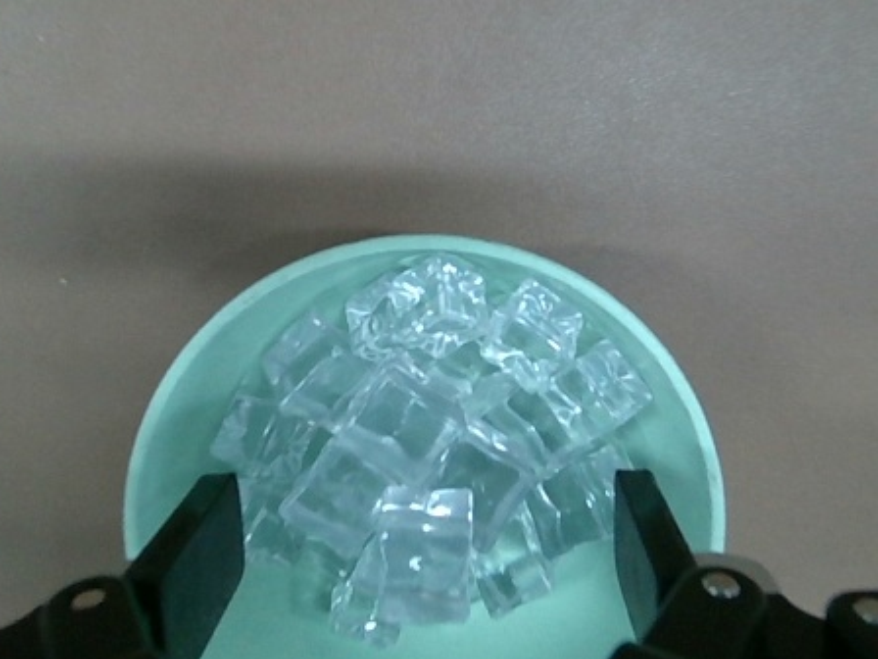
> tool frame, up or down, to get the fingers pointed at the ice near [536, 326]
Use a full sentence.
To aim directly at the ice near [536, 326], the end effector must shift, in its own frame, up.
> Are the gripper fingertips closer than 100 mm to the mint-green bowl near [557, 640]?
Yep
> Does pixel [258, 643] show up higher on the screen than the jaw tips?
Nope.
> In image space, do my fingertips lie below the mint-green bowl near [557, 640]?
Nope.
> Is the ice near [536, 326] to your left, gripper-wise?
Nope
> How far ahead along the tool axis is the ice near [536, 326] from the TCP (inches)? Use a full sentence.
For the fingertips to be even with the ice near [536, 326], the arm must advance 0.7 in.
